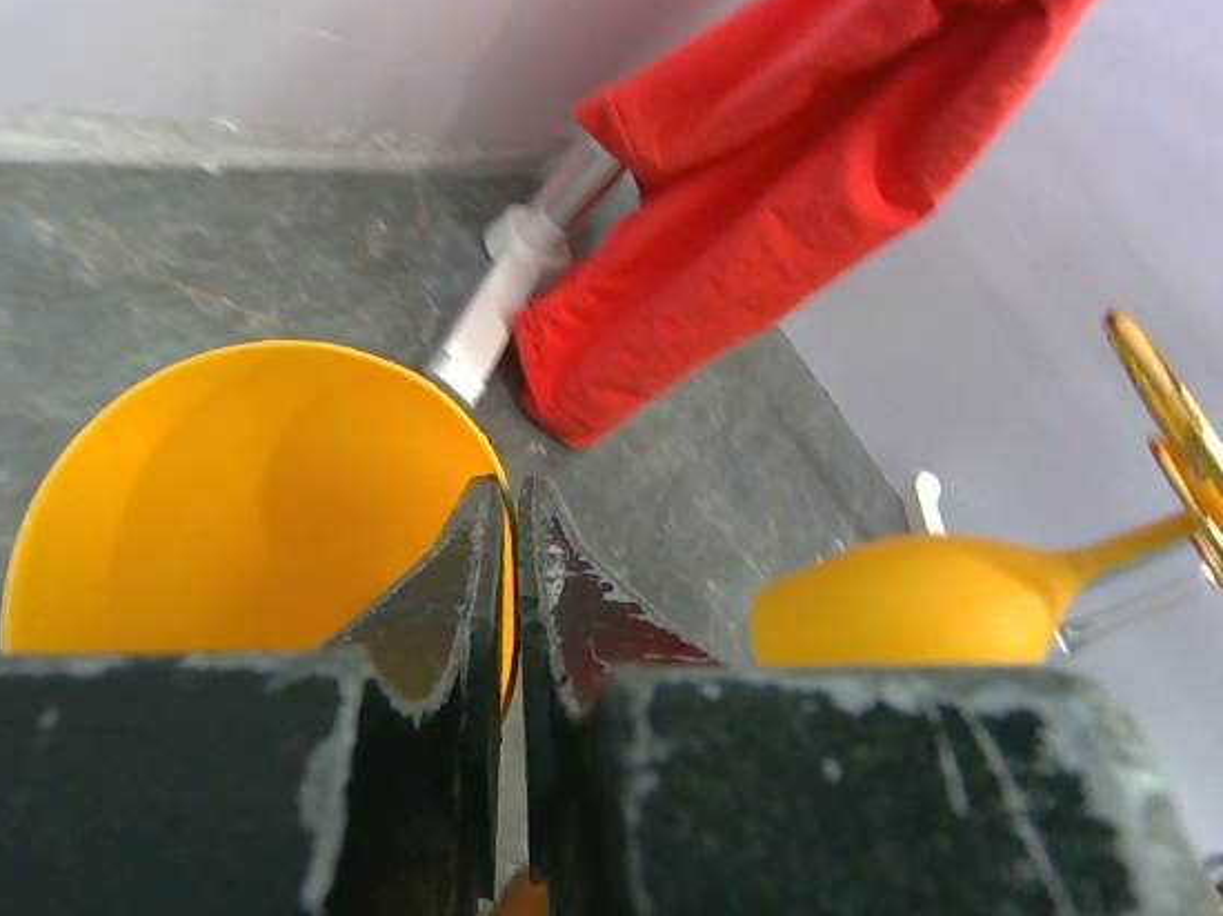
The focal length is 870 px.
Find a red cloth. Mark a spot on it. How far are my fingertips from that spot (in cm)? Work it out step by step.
Where the fingertips would meet: at (511, 493), depth: about 14.9 cm
Red cloth: at (810, 127), depth: about 40.9 cm
Forward = object depth - fingertip depth = 40.9 - 14.9 = 26.0 cm
Right of the fingertips: about 13.7 cm
Down from the fingertips: about -13.9 cm
Straight-line distance = sqrt(forward^2 + right^2 + down^2) = sqrt(26.0^2 + 13.7^2 + (-13.9)^2) = 32.5 cm
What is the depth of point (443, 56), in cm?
50.1
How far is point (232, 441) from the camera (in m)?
0.156
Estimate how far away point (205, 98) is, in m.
0.424
